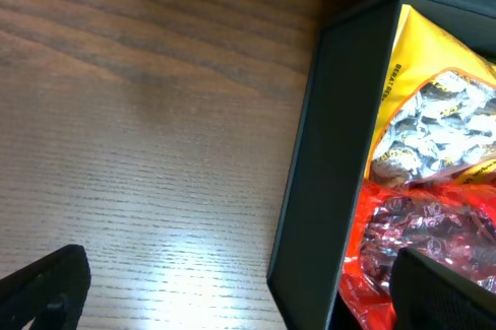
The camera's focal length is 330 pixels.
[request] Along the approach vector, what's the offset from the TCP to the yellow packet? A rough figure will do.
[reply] 9 centimetres
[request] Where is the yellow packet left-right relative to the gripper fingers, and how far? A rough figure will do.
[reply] 12 centimetres to the right
